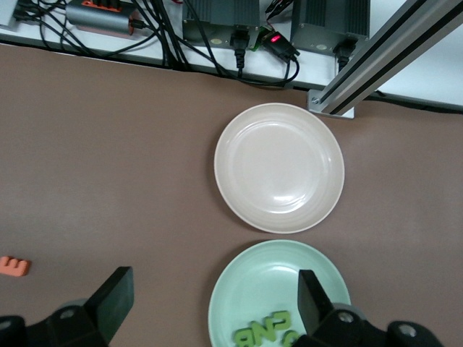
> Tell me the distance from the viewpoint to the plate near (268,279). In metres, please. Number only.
0.400
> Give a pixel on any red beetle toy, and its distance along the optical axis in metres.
Not in view
